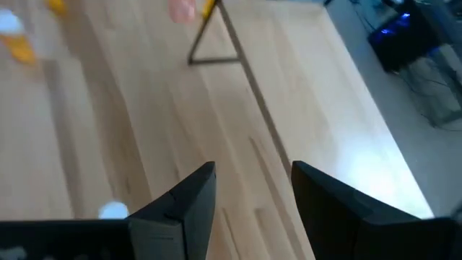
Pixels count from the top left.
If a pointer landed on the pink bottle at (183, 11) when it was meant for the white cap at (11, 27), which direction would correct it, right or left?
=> left
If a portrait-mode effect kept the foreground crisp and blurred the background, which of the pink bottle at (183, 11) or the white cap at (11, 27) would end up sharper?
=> the white cap
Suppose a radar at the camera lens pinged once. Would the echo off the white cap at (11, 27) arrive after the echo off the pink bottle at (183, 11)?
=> no
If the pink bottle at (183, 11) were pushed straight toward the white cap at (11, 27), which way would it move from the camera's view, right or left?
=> left
